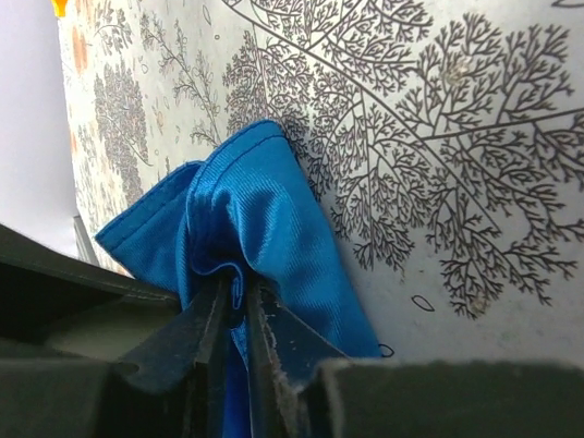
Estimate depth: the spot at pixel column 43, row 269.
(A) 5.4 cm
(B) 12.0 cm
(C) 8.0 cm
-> (B)
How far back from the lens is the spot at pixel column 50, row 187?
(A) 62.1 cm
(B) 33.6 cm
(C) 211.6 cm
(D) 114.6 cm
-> (A)
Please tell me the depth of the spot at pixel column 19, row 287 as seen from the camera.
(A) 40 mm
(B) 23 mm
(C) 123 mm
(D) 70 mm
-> (C)
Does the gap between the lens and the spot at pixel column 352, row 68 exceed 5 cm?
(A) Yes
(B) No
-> (A)
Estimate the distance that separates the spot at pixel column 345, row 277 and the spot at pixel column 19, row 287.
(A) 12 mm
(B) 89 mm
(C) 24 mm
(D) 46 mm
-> (B)
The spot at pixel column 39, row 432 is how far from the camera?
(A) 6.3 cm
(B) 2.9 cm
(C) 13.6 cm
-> (B)
